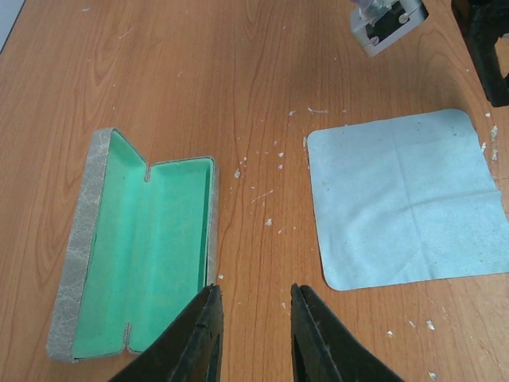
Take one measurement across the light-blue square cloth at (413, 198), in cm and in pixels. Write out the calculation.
Real span ≈ 13.6 cm
Endpoints: (315, 210), (497, 188)
Span in pixels = √((497 - 315)² + (210 - 188)²) = 183 px
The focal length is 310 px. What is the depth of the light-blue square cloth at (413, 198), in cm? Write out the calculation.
Depth = focal length · real span / span in pixels = 310 · 13.6 / 183 = 23.0 cm
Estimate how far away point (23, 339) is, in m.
0.28
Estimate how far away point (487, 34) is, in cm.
18.1
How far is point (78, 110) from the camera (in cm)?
37.1
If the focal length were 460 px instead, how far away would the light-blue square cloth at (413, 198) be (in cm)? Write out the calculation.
Depth = focal length · real span / span in pixels = 460 · 13.6 / 183 = 34.2 cm
